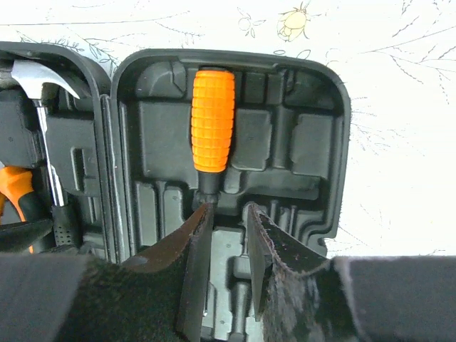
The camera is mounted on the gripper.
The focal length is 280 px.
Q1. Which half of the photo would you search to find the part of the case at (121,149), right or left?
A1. Left.

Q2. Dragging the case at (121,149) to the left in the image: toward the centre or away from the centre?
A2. Away from the centre.

